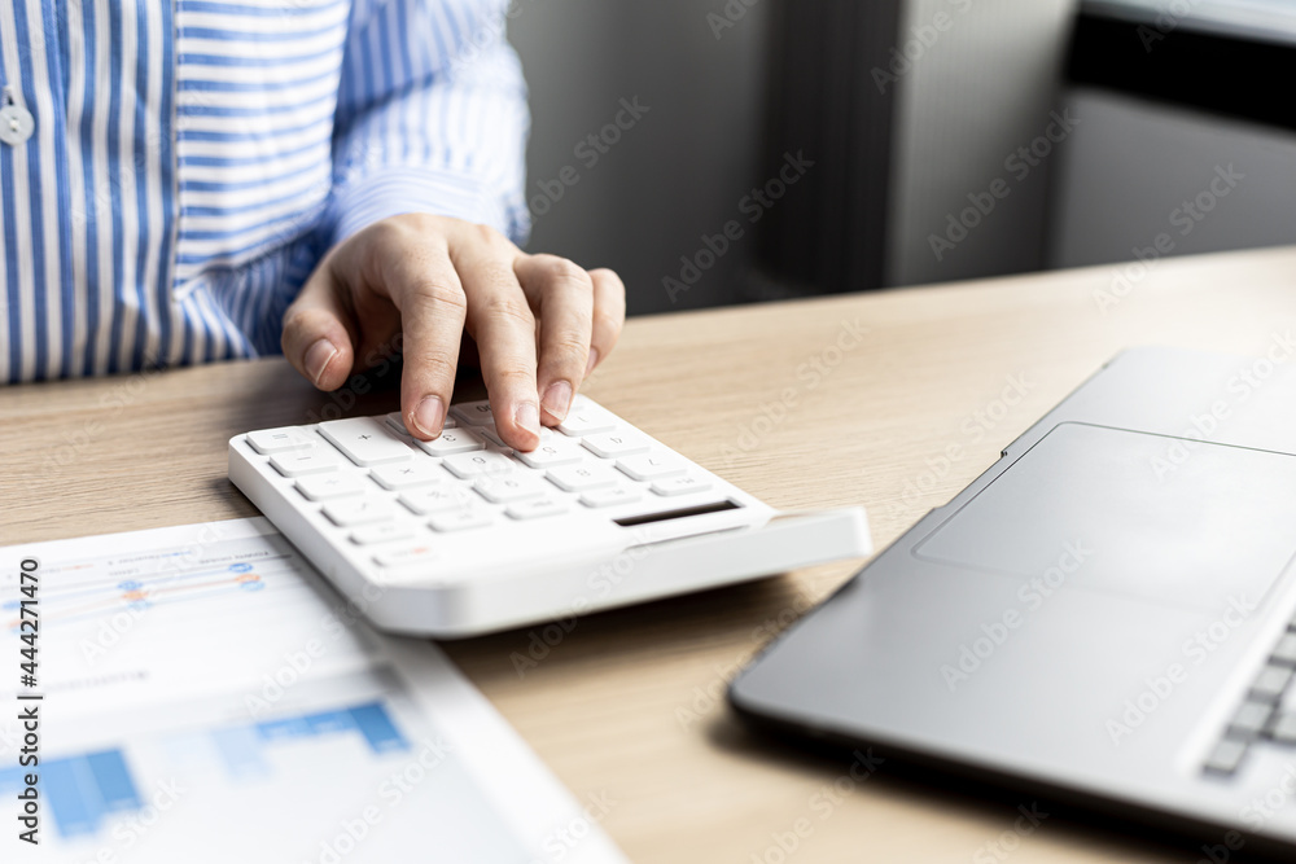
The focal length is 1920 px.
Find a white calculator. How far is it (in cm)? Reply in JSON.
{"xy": [515, 521], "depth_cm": 47.5}
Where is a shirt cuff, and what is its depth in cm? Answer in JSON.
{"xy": [414, 198], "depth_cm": 72.7}
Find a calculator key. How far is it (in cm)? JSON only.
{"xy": [366, 441], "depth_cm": 52.7}
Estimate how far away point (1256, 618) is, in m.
0.44
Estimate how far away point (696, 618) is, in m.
0.46
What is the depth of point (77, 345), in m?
0.68
